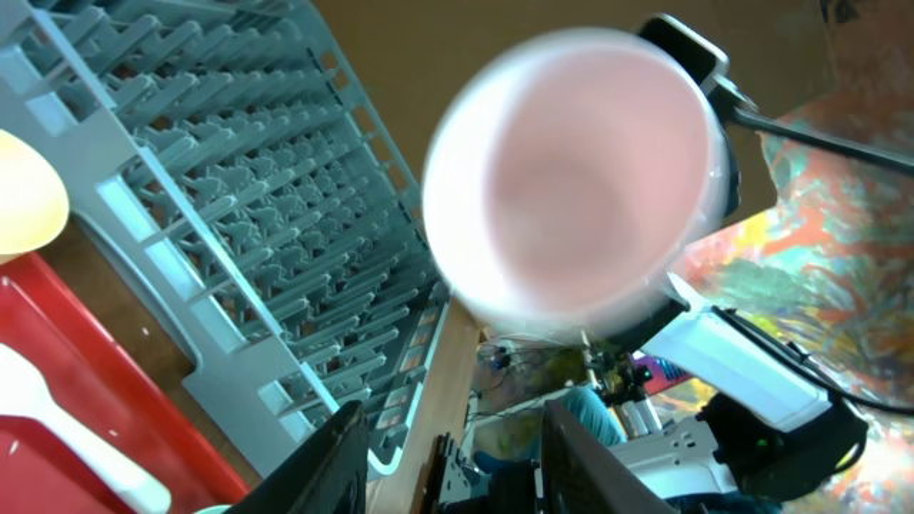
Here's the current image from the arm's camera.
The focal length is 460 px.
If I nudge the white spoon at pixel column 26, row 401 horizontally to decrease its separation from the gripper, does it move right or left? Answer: Right
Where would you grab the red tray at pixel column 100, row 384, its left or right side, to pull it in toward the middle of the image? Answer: Right
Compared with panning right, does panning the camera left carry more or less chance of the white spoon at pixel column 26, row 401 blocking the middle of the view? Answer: More
